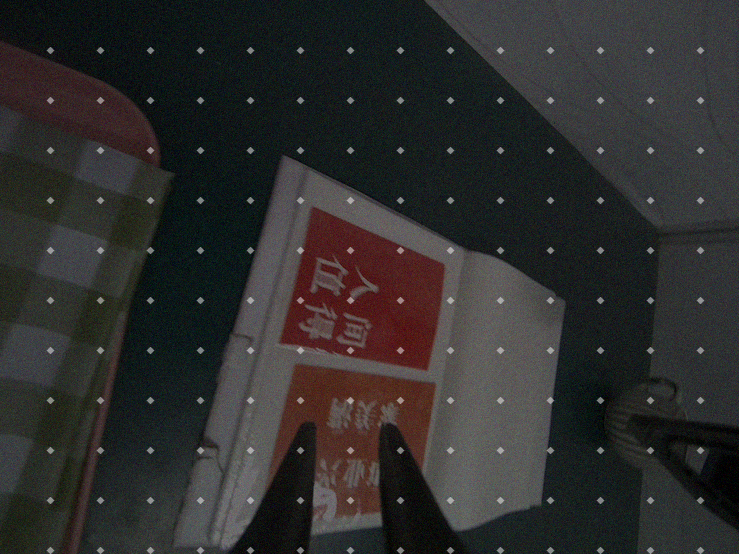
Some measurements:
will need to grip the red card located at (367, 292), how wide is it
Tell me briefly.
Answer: Somewhere near 91 mm.
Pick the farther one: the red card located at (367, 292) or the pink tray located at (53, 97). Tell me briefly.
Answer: It would be the red card.
